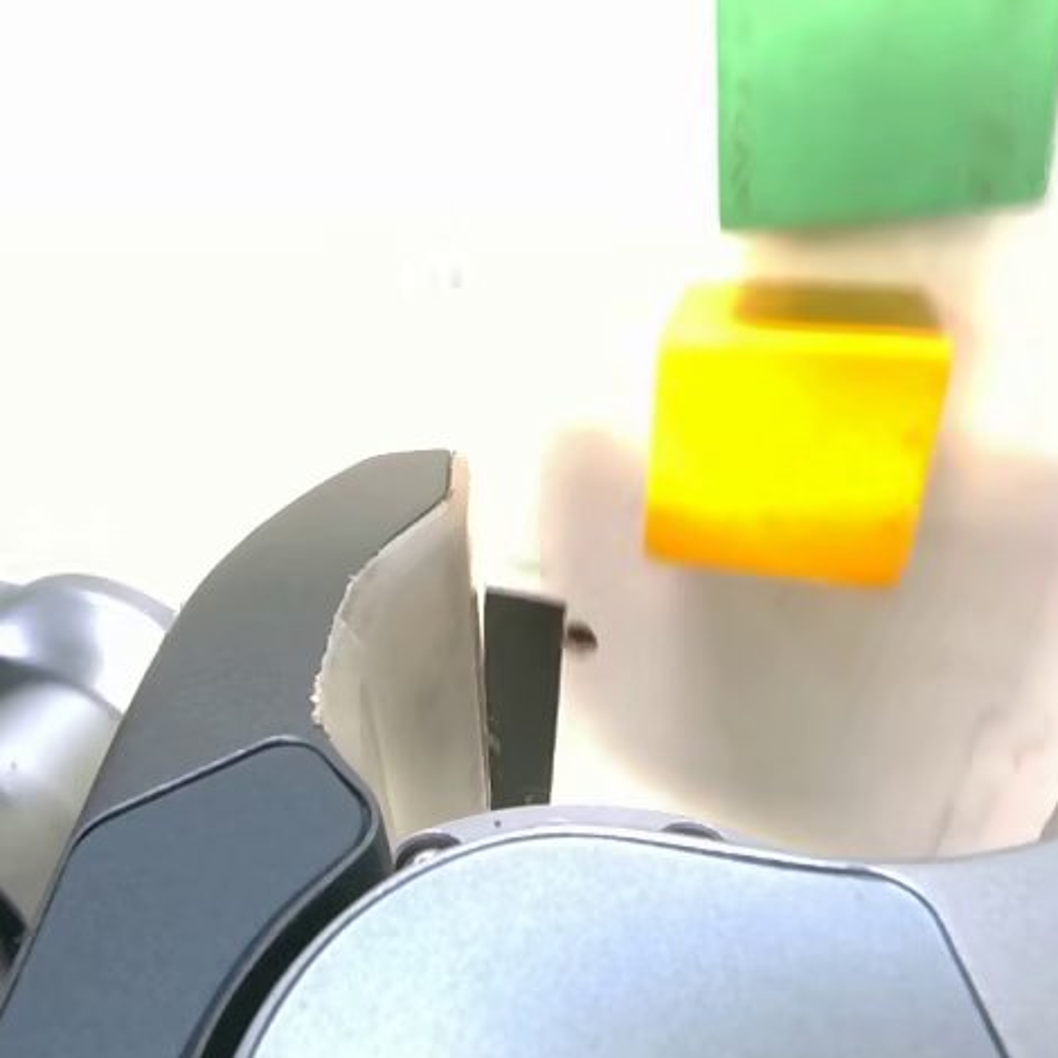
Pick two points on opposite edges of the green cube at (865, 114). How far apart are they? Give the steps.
Physical size ≈ 3.9 cm
Opposite edges: (719, 114), (1056, 114)
Size in the image = 1056 - 719 = 337 px
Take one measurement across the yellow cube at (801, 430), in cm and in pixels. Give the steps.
Physical size ≈ 4.0 cm
Opposite edges: (653, 418), (935, 442)
Size in the image = sqrt((935 - 653)^2 + (442 - 418)^2) = 283 px
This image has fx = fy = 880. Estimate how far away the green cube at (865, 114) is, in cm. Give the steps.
Distance = focal length * physical size / size in the image = 880 * 3.9 / 337 = 10.2 cm
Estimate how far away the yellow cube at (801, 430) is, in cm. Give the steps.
Distance = focal length * physical size / size in the image = 880 * 4.0 / 283 = 12.4 cm
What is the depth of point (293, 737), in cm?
7.3
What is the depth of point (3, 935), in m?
0.20
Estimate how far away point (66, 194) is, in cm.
20.1
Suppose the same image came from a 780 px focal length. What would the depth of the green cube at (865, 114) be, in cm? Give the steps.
Distance = focal length * physical size / size in the image = 780 * 3.9 / 337 = 9.0 cm
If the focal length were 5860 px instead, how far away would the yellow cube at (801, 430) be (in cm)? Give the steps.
Distance = focal length * physical size / size in the image = 5860 * 4.0 / 283 = 82.8 cm
